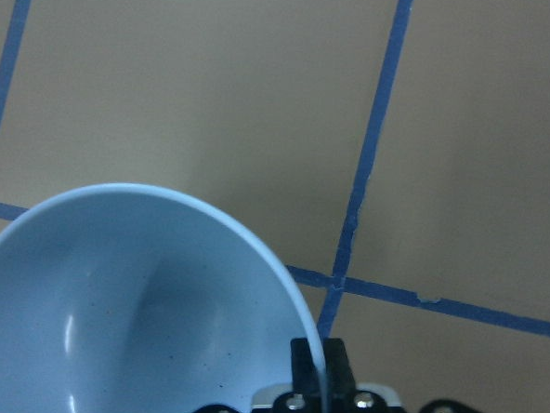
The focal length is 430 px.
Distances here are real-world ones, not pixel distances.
Input: Distance from point (326, 372) to point (232, 210)?
Output: About 160 millimeters
Input: Distance from point (181, 152) to point (31, 267)?
Output: About 130 millimeters
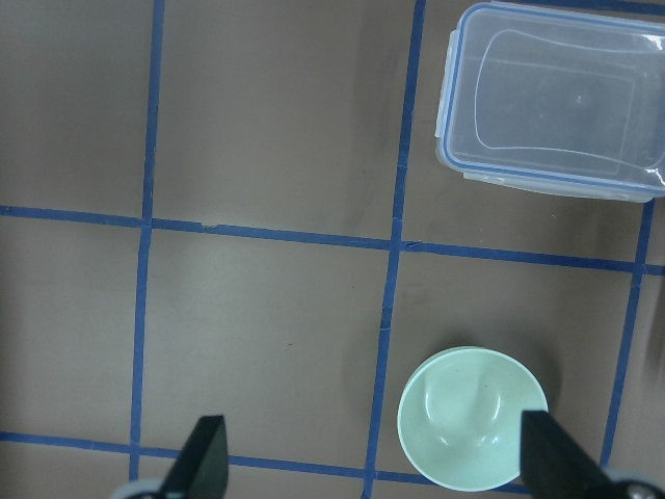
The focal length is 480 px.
Input: Distance from point (541, 381) to point (177, 451)?
Output: About 382 millimeters
Input: Distance from point (78, 74) to point (205, 134)?
Output: About 135 millimeters
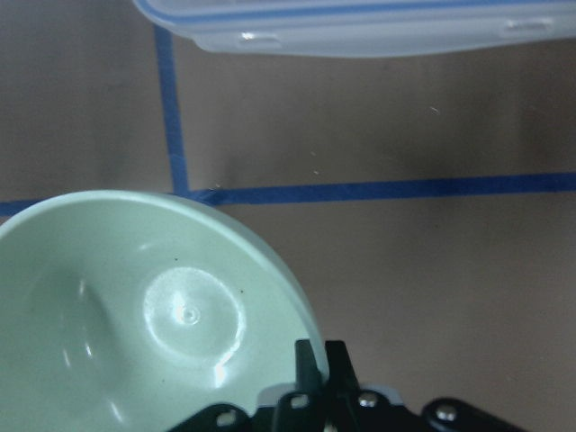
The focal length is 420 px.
Input: Distance from point (304, 138) to point (454, 103)?
Output: About 83 millimeters
Input: Distance from point (442, 221) to point (260, 419)?
Output: About 163 millimeters
